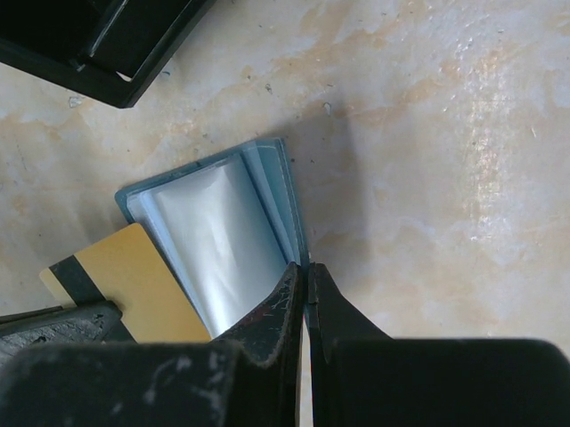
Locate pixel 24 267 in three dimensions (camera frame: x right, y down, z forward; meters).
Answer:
(-0.178, 0.037, 0.279)

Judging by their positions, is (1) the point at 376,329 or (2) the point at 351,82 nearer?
(1) the point at 376,329

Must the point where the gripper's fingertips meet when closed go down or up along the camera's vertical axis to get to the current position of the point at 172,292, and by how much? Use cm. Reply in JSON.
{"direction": "down", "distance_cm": 2.3}

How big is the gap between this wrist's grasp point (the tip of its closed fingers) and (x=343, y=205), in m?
0.061

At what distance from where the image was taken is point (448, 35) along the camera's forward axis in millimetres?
158

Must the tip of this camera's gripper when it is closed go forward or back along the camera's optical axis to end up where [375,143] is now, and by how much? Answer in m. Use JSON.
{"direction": "forward", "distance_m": 0.035}

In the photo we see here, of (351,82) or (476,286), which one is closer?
(351,82)

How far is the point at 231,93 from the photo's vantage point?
19.4cm

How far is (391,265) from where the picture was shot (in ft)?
0.675

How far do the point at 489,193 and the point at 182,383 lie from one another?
0.182m

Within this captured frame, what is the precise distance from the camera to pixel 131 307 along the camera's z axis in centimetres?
21.6

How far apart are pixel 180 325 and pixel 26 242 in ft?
0.422

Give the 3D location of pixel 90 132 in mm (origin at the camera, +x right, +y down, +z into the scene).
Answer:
(-107, -45, 223)

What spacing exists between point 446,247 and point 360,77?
0.316 ft

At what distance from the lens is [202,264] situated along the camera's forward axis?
0.211m

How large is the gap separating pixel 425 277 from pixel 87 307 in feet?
0.586

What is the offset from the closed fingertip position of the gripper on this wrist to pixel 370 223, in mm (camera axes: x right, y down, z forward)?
(36, -16, 51)

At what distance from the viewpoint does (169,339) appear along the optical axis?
221 millimetres

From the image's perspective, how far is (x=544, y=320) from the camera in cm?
19.4

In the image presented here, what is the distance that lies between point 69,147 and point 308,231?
5.73 inches

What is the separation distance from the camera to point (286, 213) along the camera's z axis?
0.198 metres

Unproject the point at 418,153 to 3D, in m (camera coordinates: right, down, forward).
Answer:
(0.064, -0.029, 0.180)

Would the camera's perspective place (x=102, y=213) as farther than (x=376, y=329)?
Yes

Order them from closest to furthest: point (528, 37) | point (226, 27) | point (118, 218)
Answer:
1. point (528, 37)
2. point (226, 27)
3. point (118, 218)

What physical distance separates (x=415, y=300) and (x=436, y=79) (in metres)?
0.117

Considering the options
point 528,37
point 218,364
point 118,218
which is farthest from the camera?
point 118,218

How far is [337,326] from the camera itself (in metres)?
0.084
